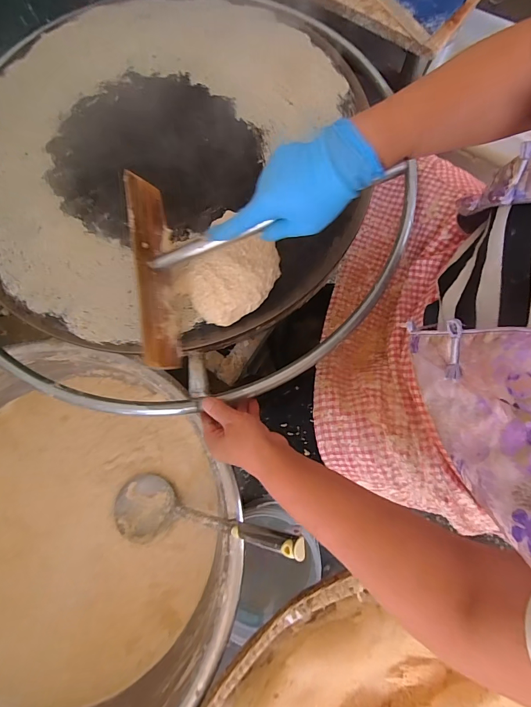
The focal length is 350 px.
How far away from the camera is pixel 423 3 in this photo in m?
0.47

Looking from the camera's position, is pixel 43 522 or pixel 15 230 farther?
pixel 43 522

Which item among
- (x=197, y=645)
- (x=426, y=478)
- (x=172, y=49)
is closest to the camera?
(x=426, y=478)

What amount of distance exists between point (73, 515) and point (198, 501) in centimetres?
21.6

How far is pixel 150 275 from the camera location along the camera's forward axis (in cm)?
40.4

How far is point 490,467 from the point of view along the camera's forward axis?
0.22m

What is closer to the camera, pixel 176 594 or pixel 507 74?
pixel 507 74

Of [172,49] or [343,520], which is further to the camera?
[172,49]

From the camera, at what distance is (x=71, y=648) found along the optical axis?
634 millimetres

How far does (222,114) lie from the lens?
18.37 inches

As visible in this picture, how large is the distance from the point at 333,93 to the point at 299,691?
0.79 metres

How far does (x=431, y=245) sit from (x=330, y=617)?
533 mm

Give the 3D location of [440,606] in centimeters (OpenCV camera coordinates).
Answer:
(13.2, 18.1, 27.9)

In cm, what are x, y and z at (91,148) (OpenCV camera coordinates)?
(-24.1, -29.4, 47.4)

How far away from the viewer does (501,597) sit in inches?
10.62

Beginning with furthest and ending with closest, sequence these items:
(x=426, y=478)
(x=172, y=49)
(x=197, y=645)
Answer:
(x=197, y=645), (x=172, y=49), (x=426, y=478)

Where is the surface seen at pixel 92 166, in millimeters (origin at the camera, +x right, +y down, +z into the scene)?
(-236, -264, 469)

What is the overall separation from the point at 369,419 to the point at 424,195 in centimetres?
36.0

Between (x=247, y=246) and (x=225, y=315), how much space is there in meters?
0.09

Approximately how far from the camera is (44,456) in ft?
2.32

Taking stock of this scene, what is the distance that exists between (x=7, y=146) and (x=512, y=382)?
0.66m

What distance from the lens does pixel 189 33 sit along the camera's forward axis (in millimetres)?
485

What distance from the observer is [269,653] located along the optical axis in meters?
0.53
